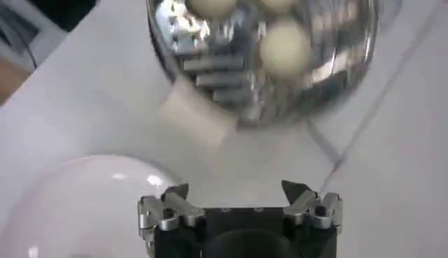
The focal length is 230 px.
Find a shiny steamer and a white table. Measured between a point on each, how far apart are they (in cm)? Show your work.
Shiny steamer: pixel (273, 83), depth ≈ 33.2 cm
White table: pixel (84, 104), depth ≈ 41.2 cm
Offset in the image plane ≈ 32.7 cm
Depth offset = 41.2 − 33.2 = 8.0 cm
Total distance = √(offset in the image plane² + depth offset²) = √(32.7² + 8.0²) = 33.7 cm
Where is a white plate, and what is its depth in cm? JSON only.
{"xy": [77, 189], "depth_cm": 39.8}
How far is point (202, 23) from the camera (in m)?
0.311
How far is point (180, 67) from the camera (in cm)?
30.4
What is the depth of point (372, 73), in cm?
55.4
